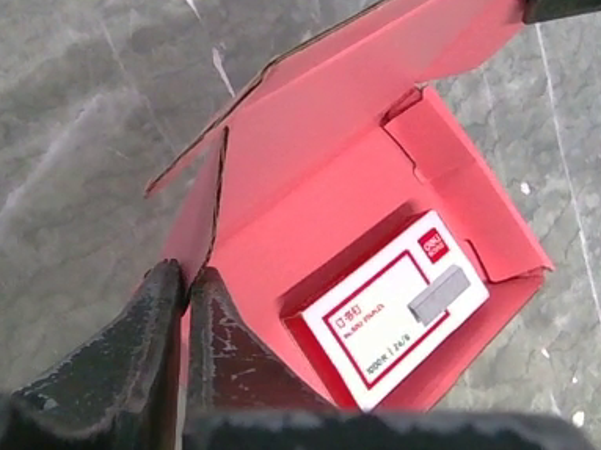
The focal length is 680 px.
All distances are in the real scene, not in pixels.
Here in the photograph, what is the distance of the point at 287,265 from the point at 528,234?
0.091 meters

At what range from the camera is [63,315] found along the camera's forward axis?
0.623ft

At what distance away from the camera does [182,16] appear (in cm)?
23.6

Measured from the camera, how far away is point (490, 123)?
0.987 feet

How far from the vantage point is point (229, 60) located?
0.790 feet

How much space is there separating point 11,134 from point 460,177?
15.5cm

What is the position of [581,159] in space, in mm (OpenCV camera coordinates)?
(127, -31, 325)

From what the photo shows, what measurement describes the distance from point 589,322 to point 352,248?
123mm

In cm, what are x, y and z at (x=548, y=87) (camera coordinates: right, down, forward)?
(11.4, -6.5, 32.7)

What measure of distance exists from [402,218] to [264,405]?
0.181m

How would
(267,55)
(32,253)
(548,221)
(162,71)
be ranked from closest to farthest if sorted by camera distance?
(32,253)
(162,71)
(267,55)
(548,221)

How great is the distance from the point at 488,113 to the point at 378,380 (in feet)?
0.458

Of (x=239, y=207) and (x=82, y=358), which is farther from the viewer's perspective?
(x=239, y=207)

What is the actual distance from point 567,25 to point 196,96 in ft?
0.692

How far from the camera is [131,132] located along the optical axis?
214mm

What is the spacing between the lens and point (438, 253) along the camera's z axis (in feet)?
0.795

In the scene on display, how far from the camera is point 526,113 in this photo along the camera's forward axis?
0.314 m

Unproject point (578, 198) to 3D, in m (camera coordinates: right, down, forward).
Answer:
(0.122, -0.012, 0.317)

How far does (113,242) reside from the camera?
203 millimetres

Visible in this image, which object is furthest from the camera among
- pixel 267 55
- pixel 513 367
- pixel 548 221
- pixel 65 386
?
pixel 548 221

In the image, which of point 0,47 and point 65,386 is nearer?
point 65,386

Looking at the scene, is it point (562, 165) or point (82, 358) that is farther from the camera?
point (562, 165)

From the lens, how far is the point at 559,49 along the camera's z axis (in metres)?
0.339
